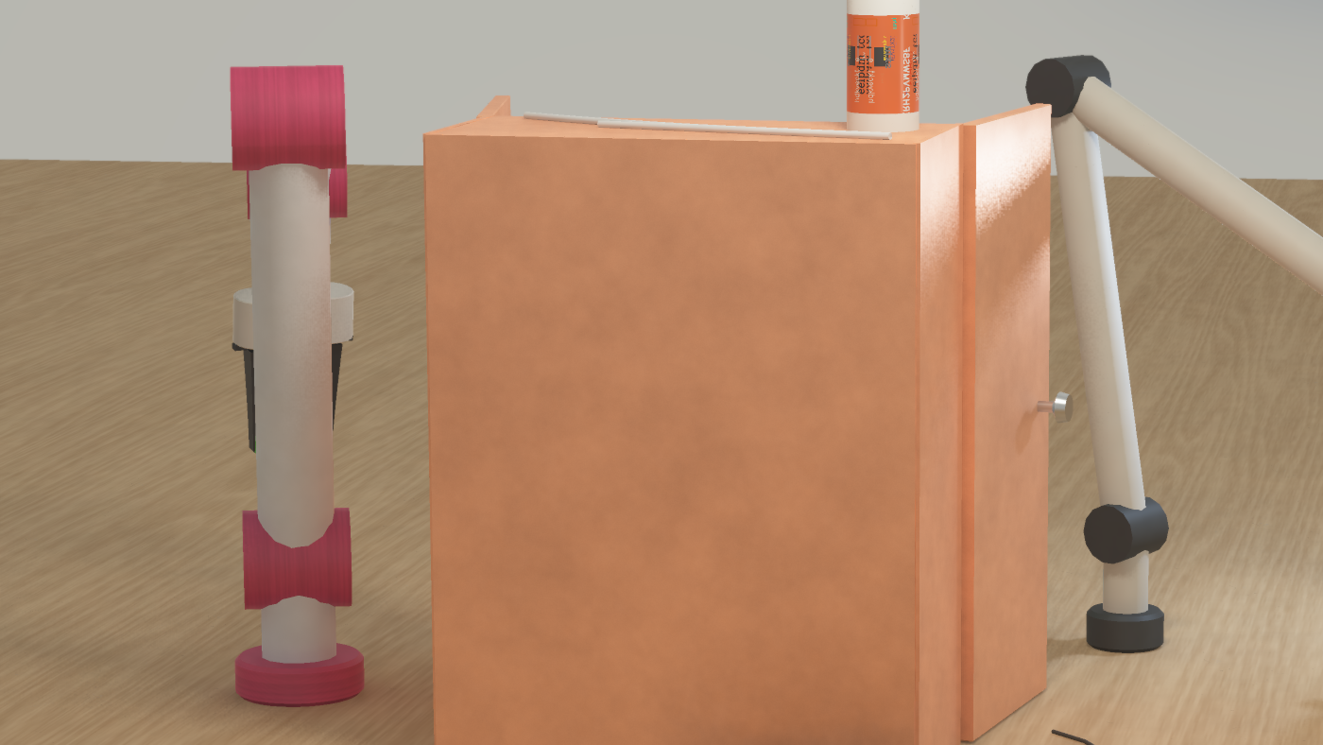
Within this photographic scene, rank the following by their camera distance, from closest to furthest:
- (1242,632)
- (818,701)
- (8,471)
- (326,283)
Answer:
(818,701)
(326,283)
(1242,632)
(8,471)

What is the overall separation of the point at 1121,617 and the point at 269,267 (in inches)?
34.64

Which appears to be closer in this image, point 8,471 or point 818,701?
point 818,701

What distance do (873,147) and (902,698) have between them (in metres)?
0.445

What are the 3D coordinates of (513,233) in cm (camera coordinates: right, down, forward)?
(-12.0, -11.3, 306.8)

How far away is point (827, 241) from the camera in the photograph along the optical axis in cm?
299.7

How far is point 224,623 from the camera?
368.8 cm

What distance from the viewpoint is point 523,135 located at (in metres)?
3.060

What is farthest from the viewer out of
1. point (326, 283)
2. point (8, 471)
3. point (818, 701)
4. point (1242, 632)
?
point (8, 471)

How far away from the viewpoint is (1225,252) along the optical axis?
641.8 centimetres

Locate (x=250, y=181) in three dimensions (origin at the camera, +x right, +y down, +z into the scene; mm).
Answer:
(-351, -163, 3222)

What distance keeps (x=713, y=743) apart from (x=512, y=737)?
0.567ft

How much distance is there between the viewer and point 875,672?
119.73 inches

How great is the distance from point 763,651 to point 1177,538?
1098 millimetres

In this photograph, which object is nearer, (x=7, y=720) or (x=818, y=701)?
(x=818, y=701)

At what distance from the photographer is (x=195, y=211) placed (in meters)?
7.153

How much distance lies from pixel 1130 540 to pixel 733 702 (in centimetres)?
58.3

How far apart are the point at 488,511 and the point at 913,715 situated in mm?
388

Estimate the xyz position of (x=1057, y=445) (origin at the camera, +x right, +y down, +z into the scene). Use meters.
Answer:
(0.485, 0.090, 4.612)

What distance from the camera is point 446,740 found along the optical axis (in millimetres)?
3154

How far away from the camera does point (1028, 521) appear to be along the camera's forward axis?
331.5 cm

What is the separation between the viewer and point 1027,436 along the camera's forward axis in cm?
329.9

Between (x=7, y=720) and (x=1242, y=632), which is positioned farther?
(x=1242, y=632)
